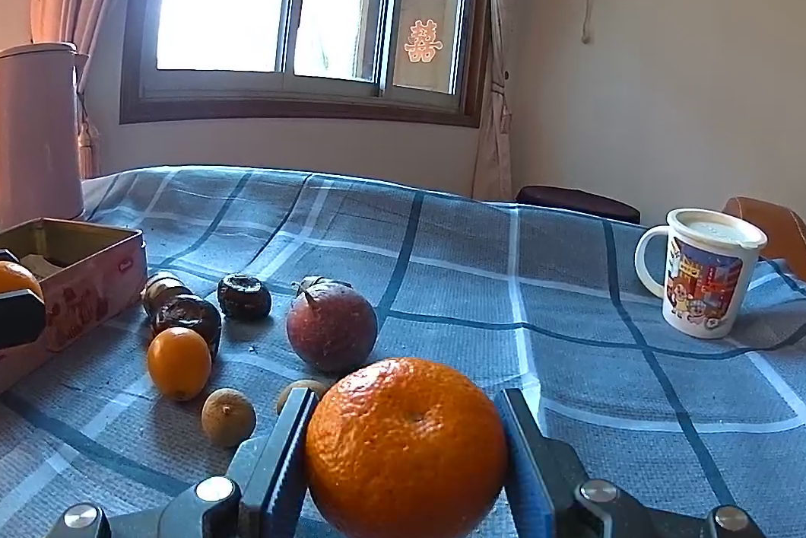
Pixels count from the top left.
What depth does the camera see the tin at? I need it in inches. Return JSON.
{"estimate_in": 10.4}
Find the true width of the purple passion fruit. I need it in inches. Return JSON.
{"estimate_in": 2.0}
Which is farther from the spot the photo was taken from, the purple passion fruit or the pink kettle? Return JSON.
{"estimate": "pink kettle"}
distance from camera to the mandarin? I need it in inches. Return JSON.
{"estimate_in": 3.3}
How much distance separates the camera from the white printed mug? I need it in inches. Return JSON.
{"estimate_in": 13.0}
